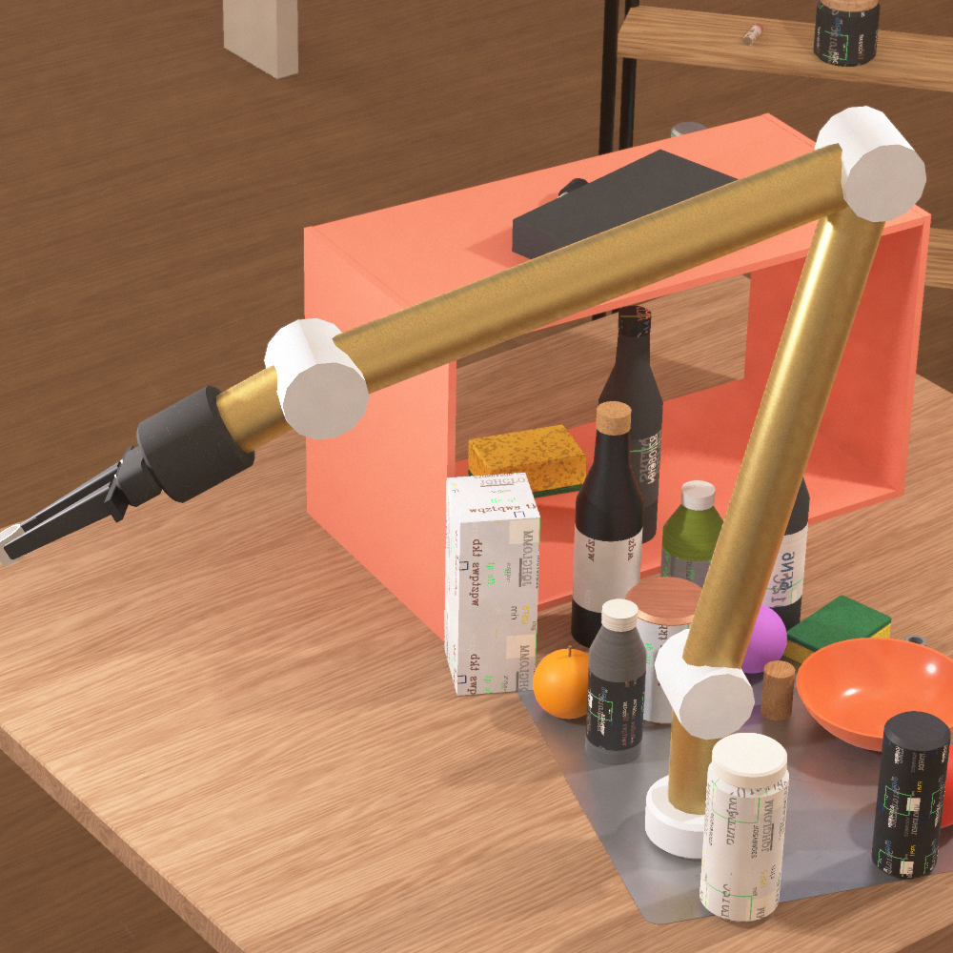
Range to the sponge at [534, 456] in metres? Answer in a sentence. Answer: Relative to the camera, the sponge at [534, 456] sits at a depth of 3.12 metres.
Range to the jar at [744, 827] in metres? Answer in a sentence. Answer: Relative to the camera, the jar at [744, 827] sits at a depth of 2.54 metres.
Range to the bowl at [874, 686] in metres? Answer in a sentence. Answer: Relative to the camera, the bowl at [874, 686] sits at a depth of 2.86 metres.
Range to pixel [320, 474] in metres? Answer in a sentence. Answer: Relative to the camera, pixel [320, 474] sits at a depth of 3.07 metres.
